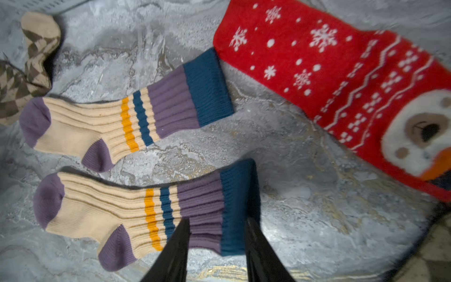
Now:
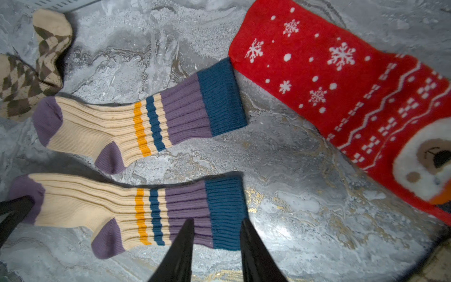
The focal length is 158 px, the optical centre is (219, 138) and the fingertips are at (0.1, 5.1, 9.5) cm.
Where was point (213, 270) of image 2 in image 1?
[204, 267]
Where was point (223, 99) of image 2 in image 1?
[208, 88]
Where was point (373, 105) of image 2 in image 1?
[357, 83]
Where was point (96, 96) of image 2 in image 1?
[85, 95]
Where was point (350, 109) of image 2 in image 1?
[335, 89]
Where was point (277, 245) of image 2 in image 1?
[270, 236]
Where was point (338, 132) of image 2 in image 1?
[324, 112]
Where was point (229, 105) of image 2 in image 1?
[215, 94]
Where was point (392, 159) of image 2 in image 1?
[380, 136]
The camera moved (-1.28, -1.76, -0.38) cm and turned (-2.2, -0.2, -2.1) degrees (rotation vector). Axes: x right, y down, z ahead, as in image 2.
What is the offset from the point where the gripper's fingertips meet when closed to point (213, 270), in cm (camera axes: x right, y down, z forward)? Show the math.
In image 1: (204, 267)
Lens distortion: small
Corrected for the turn = (204, 267) rotated by (2.2, 0.2, 2.1) degrees = (201, 257)
Shift in y = 257 - 270 = -13 px
Pixels from centre = 257 - 138 = 119 px
Depth = (focal length * move down - pixels from centre * move ahead) / shift = (158 * (-1.76) - 119 * (-0.38)) / (-13) = (-278.08 - (-45.22)) / (-13) = -232.86 / (-13) = 17.9 cm
Right of the camera ≈ -0.7 cm
Down from the camera ≈ 13.9 cm
From the fingertips = (right, down, depth) - fingertips = (-0.7, 13.9, 17.9) - (0.1, 5.1, 9.5) = (-0.8, 8.8, 8.4) cm
If I closed now, would that point be between the fingertips? no
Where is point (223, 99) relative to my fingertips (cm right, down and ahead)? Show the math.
In image 1: (208, 88)
Lens distortion: small
Corrected for the turn = (208, 88) rotated by (2.2, 0.2, 2.1) degrees = (210, 81)
Shift in y = 81 - 99 = -18 px
Pixels from centre = 81 - 138 = -57 px
Depth = (focal length * move down - pixels from centre * move ahead) / shift = (158 * (-1.76) - (-57) * (-0.38)) / (-18) = (-278.08 - 21.66) / (-18) = -299.74 / (-18) = 16.7 cm
Right of the camera ≈ 0.3 cm
Down from the camera ≈ -3.8 cm
From the fingertips = (right, down, depth) - fingertips = (0.3, -3.8, 16.7) - (0.1, 5.1, 9.5) = (0.2, -8.9, 7.2) cm
If I closed now, would that point be between the fingertips? no
